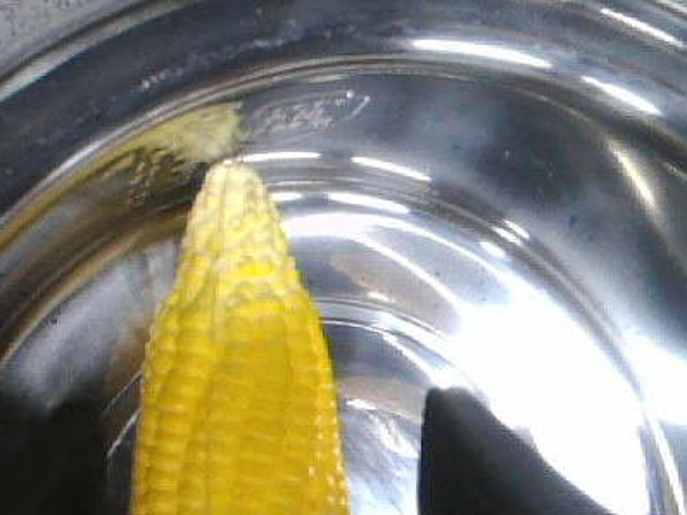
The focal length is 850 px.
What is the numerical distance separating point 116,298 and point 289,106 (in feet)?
0.20

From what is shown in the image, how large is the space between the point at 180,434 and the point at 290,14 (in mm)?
79

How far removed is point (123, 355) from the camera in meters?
0.19

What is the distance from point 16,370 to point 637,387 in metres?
0.15

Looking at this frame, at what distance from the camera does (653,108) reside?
0.16m

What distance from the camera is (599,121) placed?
0.549ft

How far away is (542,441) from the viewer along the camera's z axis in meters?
0.22

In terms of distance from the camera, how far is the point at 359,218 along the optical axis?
8.11 inches

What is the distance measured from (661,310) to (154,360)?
0.11 m

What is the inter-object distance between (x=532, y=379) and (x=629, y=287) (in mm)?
34

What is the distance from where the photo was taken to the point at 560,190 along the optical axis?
0.636ft

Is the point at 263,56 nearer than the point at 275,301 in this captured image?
Yes

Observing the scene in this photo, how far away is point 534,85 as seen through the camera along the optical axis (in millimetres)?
161

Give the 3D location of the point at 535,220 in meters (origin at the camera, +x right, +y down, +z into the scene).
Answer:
(0.045, -0.009, 0.205)

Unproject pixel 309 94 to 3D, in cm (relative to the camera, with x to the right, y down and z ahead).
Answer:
(-0.6, -3.1, 15.9)

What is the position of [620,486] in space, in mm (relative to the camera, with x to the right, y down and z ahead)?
(67, 56, 219)

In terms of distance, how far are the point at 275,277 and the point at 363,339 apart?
0.180 ft

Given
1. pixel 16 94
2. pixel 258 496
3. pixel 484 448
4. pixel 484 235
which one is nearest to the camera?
pixel 484 448

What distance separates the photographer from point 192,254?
0.562 ft

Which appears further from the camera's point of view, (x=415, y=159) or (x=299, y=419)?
(x=415, y=159)

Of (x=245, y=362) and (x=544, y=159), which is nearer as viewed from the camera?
(x=245, y=362)

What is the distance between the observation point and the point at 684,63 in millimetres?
153

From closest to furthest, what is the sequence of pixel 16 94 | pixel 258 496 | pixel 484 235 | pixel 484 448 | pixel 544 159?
pixel 484 448 < pixel 16 94 < pixel 258 496 < pixel 544 159 < pixel 484 235
